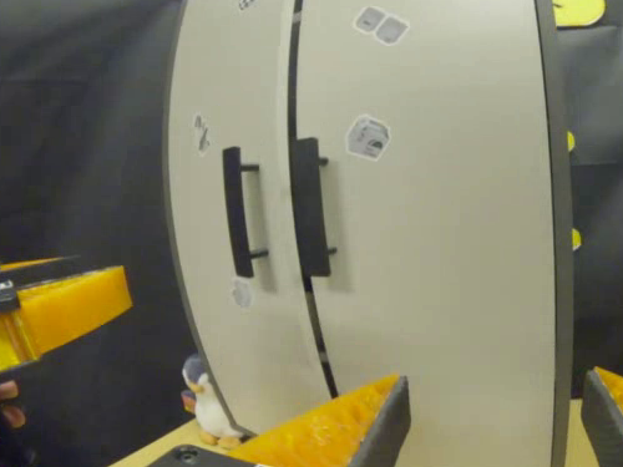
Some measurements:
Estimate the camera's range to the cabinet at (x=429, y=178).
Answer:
0.305 m
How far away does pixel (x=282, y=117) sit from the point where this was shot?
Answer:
0.391 m
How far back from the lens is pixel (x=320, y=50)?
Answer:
0.348 m
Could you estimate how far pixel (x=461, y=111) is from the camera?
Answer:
0.280 m
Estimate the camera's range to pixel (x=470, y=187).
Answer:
0.287 m
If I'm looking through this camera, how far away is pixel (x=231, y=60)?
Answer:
0.439 m
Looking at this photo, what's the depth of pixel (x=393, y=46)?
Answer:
0.303 m
